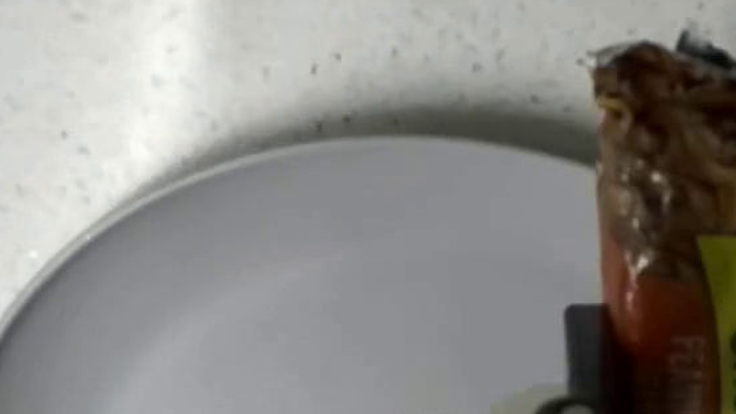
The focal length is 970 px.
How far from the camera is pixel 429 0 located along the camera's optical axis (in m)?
0.227

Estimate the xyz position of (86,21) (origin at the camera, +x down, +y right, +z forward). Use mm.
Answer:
(-43, -64, 245)

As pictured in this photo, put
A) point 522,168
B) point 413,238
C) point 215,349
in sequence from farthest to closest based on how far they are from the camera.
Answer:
point 215,349
point 413,238
point 522,168

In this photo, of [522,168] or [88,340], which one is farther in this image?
[88,340]

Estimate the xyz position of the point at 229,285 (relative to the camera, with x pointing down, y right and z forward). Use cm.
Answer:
(2.0, -3.5, 25.9)

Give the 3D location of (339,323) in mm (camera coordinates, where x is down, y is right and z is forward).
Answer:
(31, -7, 258)

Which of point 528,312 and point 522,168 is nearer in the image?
point 522,168

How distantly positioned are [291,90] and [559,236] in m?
0.073

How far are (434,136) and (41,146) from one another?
0.321 ft

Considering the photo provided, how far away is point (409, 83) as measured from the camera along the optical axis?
235 mm

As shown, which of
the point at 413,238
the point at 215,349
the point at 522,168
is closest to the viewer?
the point at 522,168

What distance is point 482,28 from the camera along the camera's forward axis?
0.746 feet

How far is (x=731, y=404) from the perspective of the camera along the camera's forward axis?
0.138m

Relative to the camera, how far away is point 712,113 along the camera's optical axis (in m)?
0.128

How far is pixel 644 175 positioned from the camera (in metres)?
0.134

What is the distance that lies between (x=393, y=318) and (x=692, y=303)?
0.127 meters

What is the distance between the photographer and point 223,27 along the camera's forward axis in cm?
23.9

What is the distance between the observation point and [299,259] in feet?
0.828

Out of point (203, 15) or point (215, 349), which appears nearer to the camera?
point (203, 15)

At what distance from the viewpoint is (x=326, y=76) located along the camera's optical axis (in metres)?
0.238

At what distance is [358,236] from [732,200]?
0.128 metres

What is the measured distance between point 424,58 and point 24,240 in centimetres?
11.6

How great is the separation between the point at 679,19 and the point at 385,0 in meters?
0.068
